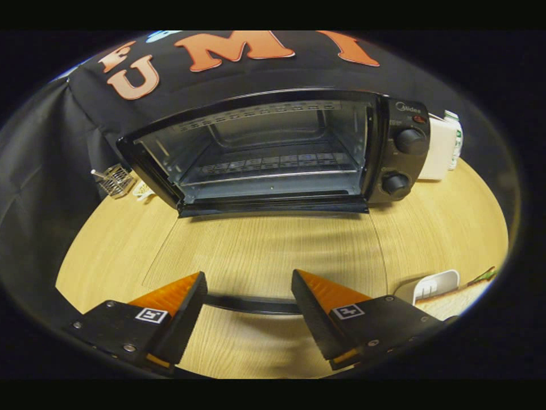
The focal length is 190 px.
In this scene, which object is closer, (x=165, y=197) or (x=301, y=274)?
(x=301, y=274)

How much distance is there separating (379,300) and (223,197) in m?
0.255

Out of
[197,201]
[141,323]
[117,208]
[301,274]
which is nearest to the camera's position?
[141,323]

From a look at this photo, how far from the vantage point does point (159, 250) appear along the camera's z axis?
0.874 feet

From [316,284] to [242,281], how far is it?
0.119 metres

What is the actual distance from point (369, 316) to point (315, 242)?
0.161 meters

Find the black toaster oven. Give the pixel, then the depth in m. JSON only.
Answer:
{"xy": [276, 148], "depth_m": 0.368}

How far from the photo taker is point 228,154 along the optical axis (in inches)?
15.28

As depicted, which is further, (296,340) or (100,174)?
(100,174)

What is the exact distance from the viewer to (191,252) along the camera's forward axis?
252 mm

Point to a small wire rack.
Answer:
[114, 181]

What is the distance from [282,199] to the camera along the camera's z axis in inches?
10.27

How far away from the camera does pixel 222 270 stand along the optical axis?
8.72 inches

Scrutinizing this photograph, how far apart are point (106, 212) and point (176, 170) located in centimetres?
41.7

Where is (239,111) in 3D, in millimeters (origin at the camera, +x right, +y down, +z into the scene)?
(-30, -108, 164)

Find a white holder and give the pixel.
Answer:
(433, 286)

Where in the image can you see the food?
(472, 287)

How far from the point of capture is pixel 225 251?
242 mm

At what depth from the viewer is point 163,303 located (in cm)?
8.1

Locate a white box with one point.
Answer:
(438, 148)

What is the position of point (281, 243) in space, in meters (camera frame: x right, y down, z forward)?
(0.011, 0.057, 0.236)

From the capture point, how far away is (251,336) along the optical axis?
6.09 inches
